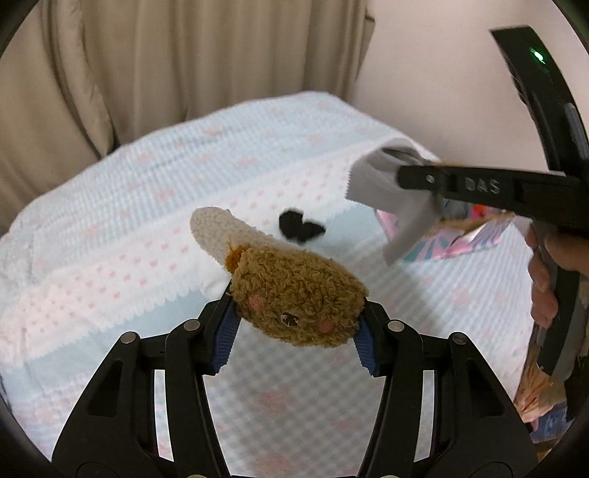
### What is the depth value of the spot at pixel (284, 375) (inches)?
Estimated at 9.7 in.

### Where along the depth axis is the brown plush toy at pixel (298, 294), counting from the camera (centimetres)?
Close to 9.0 cm.

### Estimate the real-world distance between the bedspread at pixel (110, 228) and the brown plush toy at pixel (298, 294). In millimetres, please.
About 448 mm.

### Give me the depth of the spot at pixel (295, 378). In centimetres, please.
It's roughly 24.4 cm from the lens.

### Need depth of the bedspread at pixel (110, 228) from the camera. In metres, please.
Somewhere near 0.345 m.

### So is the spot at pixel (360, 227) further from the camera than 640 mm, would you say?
No.

